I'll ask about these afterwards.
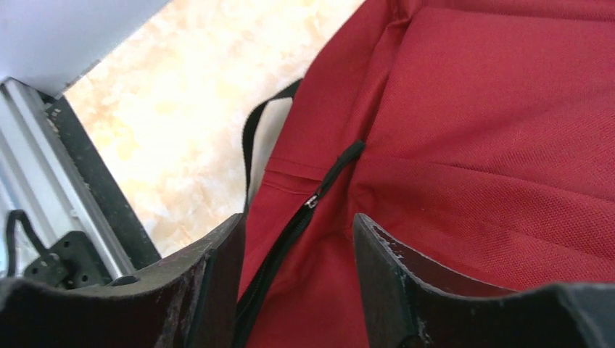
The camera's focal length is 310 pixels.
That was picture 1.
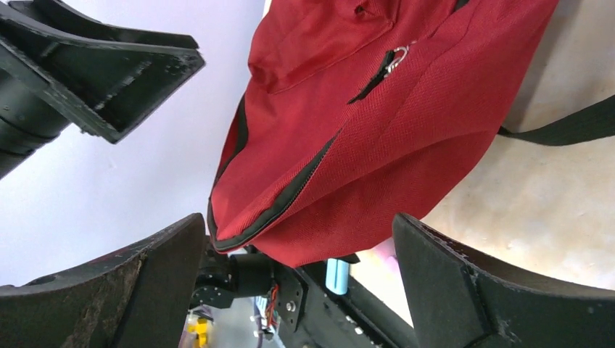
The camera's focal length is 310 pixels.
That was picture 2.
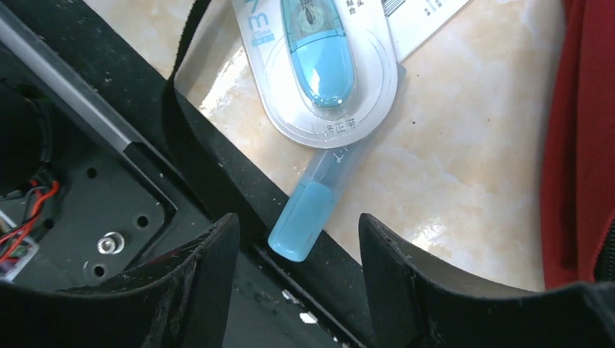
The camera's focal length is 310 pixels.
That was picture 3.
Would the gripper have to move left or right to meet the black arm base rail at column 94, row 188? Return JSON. {"estimate": "left"}
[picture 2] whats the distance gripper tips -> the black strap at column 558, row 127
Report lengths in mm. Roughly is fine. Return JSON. {"estimate_mm": 160}
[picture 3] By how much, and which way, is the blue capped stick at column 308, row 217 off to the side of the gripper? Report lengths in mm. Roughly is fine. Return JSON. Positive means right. {"right_mm": 4}
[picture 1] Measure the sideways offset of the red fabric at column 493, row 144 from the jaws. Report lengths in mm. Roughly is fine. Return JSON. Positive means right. {"right_mm": 99}
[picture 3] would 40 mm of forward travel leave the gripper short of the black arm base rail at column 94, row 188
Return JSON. {"estimate": false}
